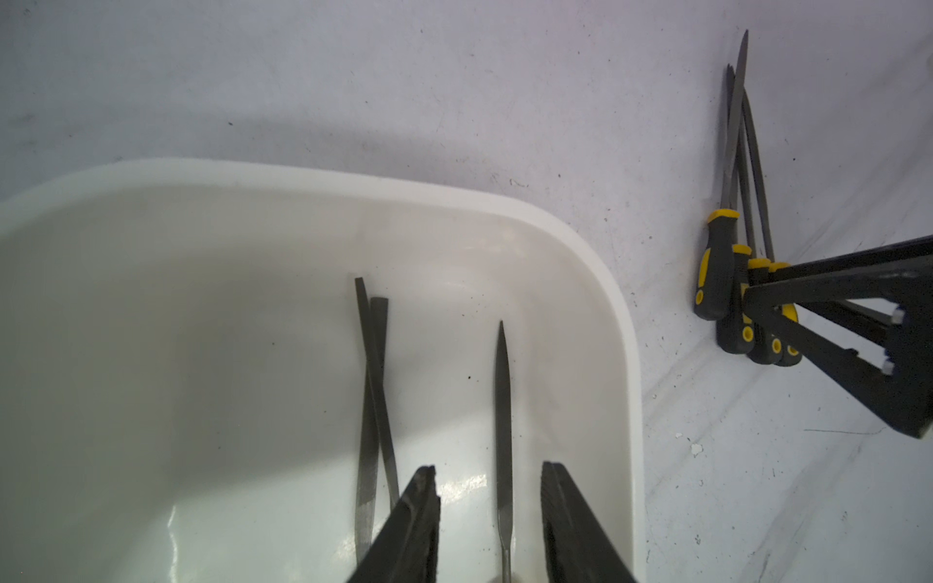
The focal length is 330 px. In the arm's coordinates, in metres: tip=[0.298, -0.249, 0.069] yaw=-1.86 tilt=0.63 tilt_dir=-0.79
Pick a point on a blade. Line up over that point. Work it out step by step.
Blade: pixel (743, 49)
Where the gripper would land: (440, 421)
Error right in the image: about 0.204 m
Error up in the image: about 0.213 m
Image right, in the arm's axes = (cos(yaw), sin(yaw)) = (cos(-1.86), sin(-1.86)) = (-0.285, -0.958)
Image up, in the arm's axes = (-sin(yaw), cos(yaw)) = (0.958, -0.285)
Move = error right * image right + error up * image up = 0.204 * (-0.285, -0.958) + 0.213 * (0.958, -0.285) = (0.146, -0.256) m
New position = tip + move = (0.298, -0.249) + (0.146, -0.256) = (0.444, -0.505) m
Length of the move = sqrt(0.146^2 + (-0.256)^2) = 0.295 m
Lined up before moving (within 0.02 m)? 0.295 >= 0.02, so no
